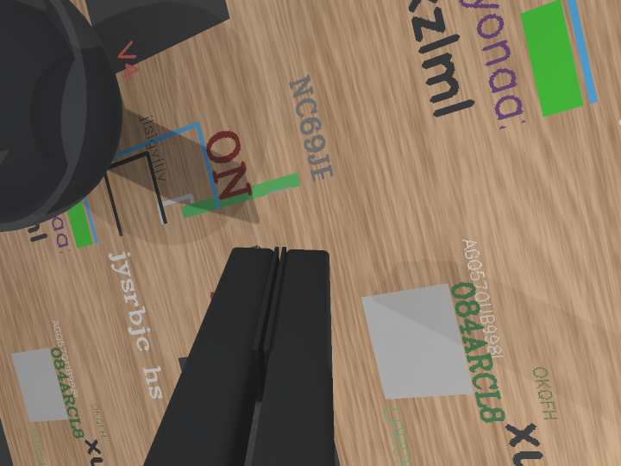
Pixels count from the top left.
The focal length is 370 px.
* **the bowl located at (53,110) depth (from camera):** 16 cm
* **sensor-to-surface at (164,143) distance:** 15 cm
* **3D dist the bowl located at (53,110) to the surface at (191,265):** 9 cm
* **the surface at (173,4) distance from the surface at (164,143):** 5 cm
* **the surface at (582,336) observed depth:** 11 cm
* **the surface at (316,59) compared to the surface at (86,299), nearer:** the surface at (316,59)
